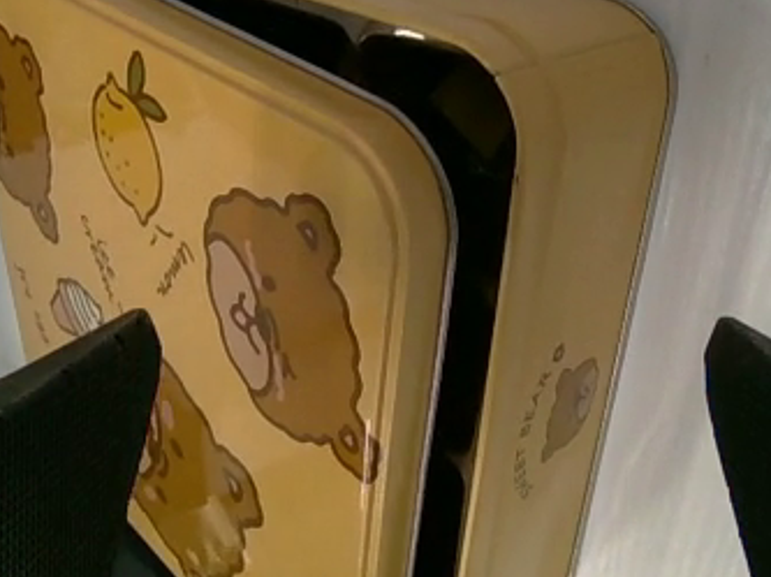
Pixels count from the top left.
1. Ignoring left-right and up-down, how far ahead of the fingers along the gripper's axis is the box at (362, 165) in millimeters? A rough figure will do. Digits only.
26
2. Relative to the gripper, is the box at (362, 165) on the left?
yep
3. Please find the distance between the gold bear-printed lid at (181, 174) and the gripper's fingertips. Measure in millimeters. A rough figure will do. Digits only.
77
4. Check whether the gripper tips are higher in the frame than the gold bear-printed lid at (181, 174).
nope
